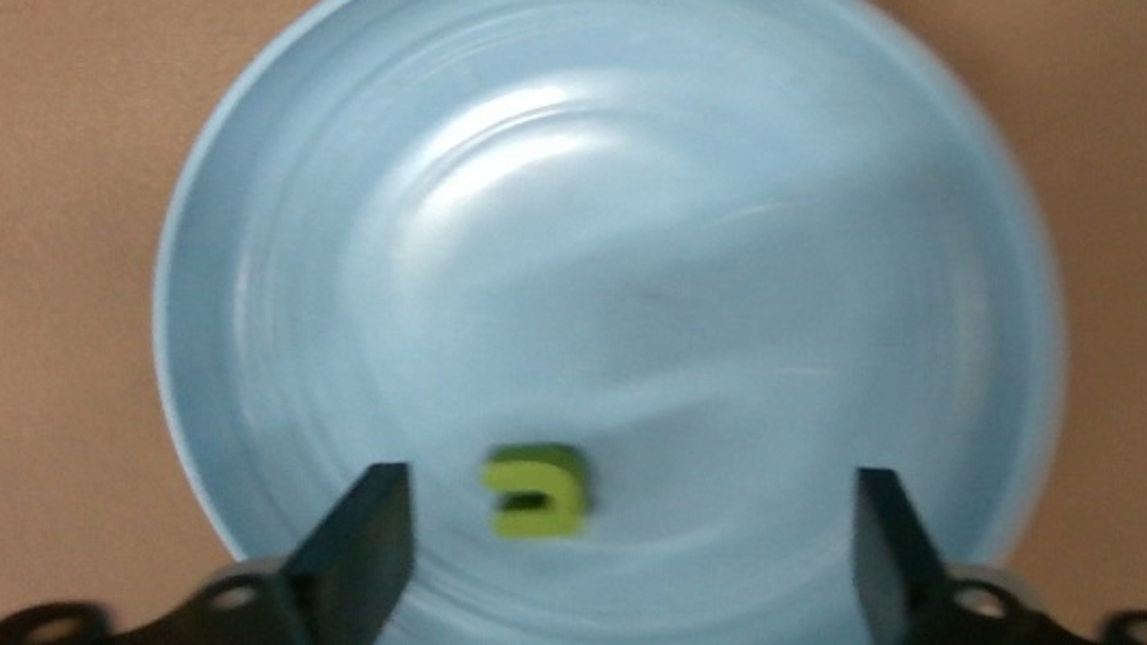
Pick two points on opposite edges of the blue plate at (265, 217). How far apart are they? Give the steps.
Physical size ≈ 19.7 cm
Edge pixels: (154, 318), (1057, 318)
Apparent size = 1057 − 154 = 903 px
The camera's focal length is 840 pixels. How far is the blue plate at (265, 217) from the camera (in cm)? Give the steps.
Distance = focal length × physical size / apparent size = 840 × 19.7 / 903 = 18.3 cm
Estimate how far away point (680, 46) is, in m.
0.184
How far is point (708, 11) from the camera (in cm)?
17.7
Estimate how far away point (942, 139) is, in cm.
17.4
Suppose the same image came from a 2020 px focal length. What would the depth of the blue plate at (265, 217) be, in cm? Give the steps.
Distance = focal length × physical size / apparent size = 2020 × 19.7 / 903 = 44.1 cm
